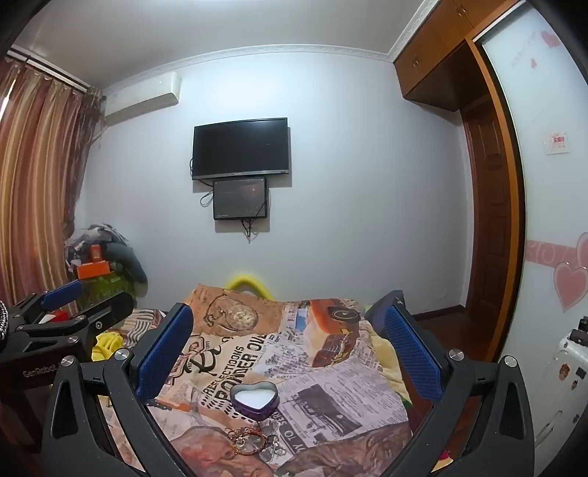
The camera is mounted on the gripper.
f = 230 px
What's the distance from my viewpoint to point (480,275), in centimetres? 147
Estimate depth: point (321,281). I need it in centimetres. 169
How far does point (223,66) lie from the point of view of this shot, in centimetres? 150
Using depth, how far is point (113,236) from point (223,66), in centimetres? 174
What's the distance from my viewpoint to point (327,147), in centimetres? 159
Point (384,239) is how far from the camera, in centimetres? 166
